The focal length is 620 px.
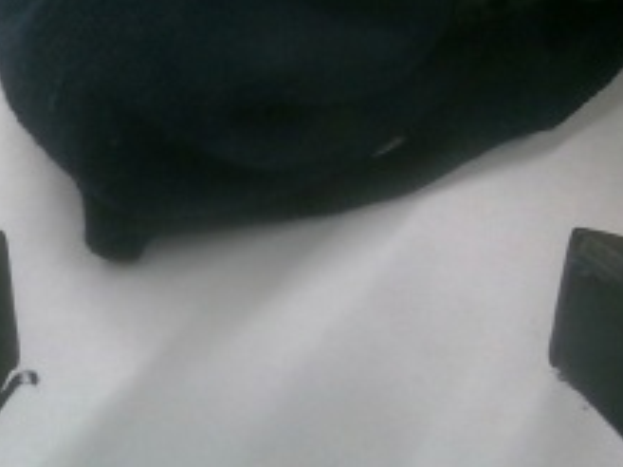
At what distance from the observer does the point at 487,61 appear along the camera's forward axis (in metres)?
0.166

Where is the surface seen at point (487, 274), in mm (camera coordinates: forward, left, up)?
(147, -39, -9)

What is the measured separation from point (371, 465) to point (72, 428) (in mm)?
58

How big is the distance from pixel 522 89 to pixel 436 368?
0.083m

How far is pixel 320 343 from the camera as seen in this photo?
0.437 feet

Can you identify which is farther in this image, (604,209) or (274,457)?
(604,209)

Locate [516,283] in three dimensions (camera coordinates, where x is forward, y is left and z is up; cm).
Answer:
(14.6, -4.5, -1.1)

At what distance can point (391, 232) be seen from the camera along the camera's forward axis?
152 millimetres

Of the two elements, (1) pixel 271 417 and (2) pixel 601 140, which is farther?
(2) pixel 601 140

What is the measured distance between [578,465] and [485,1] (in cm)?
10.2

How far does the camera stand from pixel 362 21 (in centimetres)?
13.1

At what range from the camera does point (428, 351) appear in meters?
0.134

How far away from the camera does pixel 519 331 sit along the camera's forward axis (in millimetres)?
139

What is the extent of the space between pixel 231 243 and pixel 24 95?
57mm

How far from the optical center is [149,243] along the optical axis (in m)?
0.144

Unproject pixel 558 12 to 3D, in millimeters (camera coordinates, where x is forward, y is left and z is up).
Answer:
(173, -64, 59)

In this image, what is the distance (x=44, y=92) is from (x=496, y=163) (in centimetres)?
11.3

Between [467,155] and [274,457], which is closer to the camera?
[274,457]

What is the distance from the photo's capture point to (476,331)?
0.138m

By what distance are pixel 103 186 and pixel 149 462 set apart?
2.25 inches

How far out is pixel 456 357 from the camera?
0.440 ft
